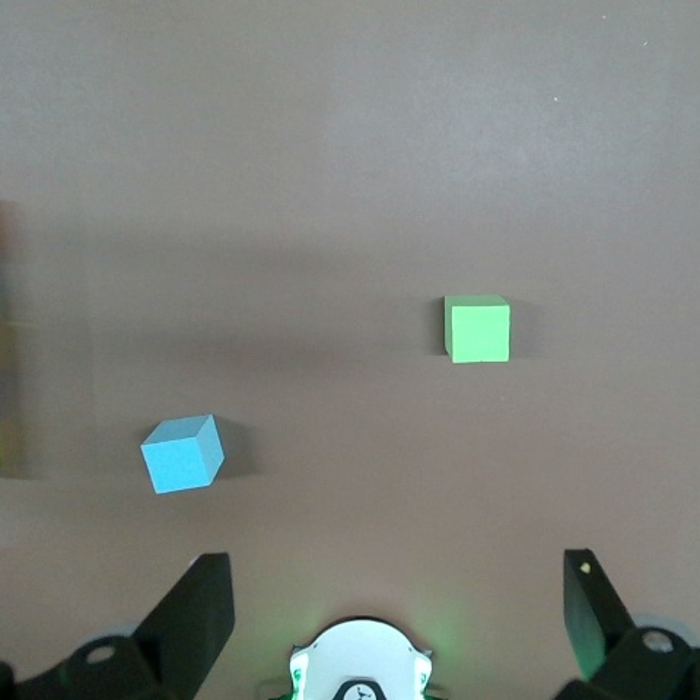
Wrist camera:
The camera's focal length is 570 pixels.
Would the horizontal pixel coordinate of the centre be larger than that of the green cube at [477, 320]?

no

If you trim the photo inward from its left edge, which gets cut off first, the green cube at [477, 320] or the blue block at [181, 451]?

the blue block

